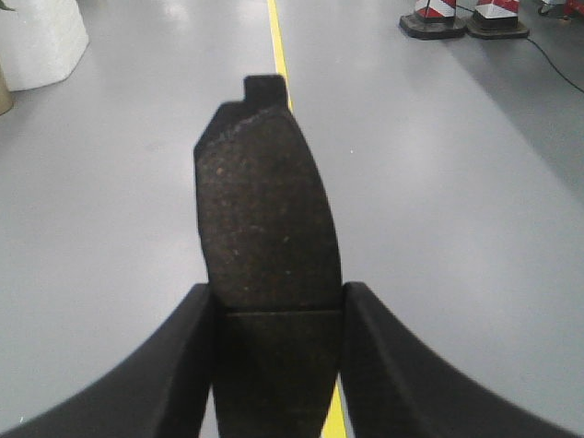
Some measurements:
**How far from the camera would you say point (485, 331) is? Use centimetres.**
128.0 centimetres.

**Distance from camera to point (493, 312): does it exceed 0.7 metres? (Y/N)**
Y.

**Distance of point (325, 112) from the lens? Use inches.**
86.6 inches.

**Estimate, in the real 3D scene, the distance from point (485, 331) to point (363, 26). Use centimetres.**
241.9 centimetres.

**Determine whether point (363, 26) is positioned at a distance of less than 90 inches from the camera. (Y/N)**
N.

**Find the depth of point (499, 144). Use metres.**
1.979 metres.

